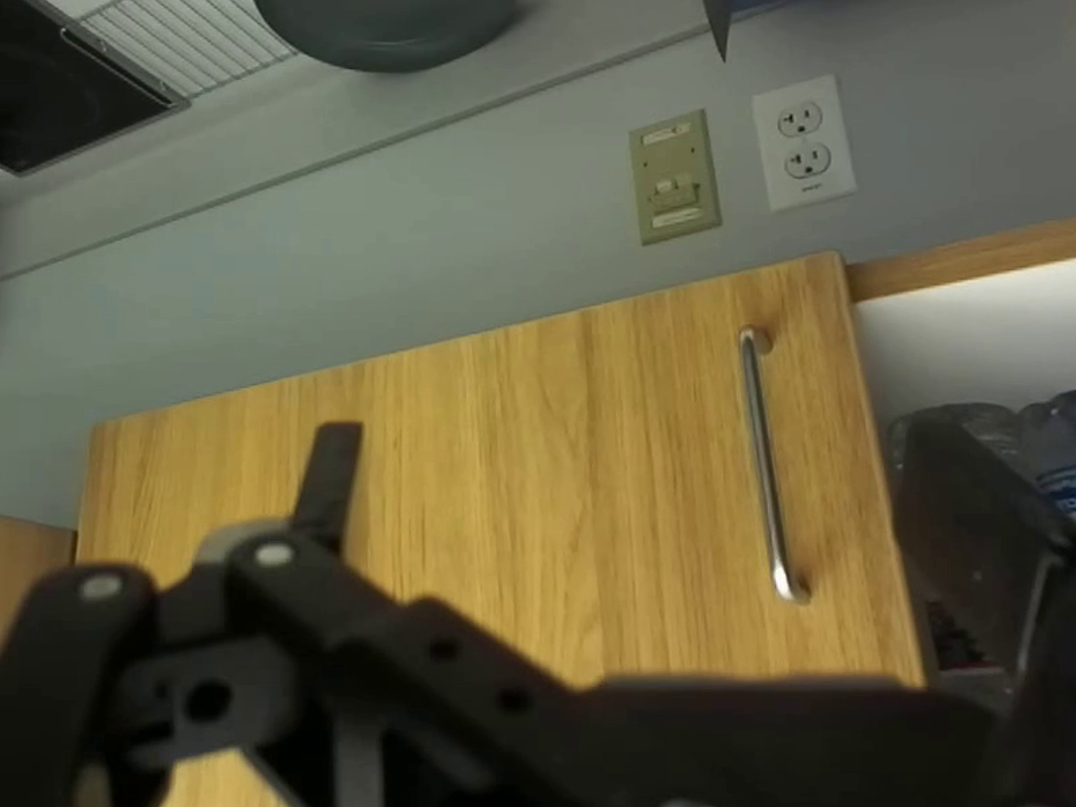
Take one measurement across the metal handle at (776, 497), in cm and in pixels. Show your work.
True span ~ 10.5 cm
Endpoints: (751, 328), (792, 602)
Apparent span = sqrt((792 - 751)**2 + (602 - 328)**2) = 277 px
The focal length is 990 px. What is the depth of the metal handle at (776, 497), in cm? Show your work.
Distance = focal length * true span / apparent span = 990 * 10.5 / 277 = 37.5 cm
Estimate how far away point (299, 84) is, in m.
1.137
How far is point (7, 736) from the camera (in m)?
0.087
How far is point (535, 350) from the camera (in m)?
0.475
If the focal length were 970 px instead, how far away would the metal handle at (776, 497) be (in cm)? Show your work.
Distance = focal length * true span / apparent span = 970 * 10.5 / 277 = 36.8 cm
